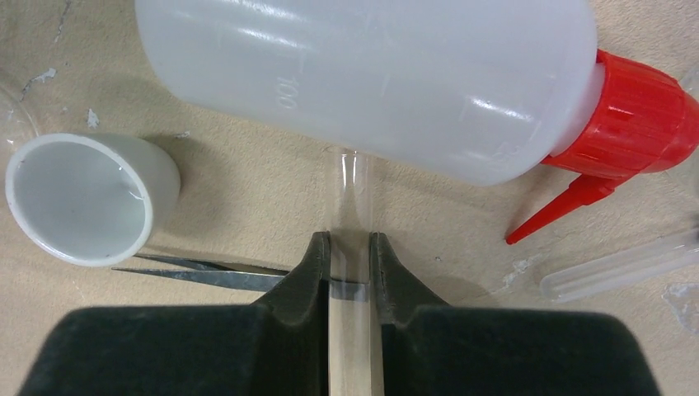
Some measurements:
Pixel column 269, row 229: how much farther than pixel column 545, row 63, in mm?
~69 millimeters

Pixel column 667, row 50: how much farther than pixel column 277, row 115, in mm?
~31 millimeters

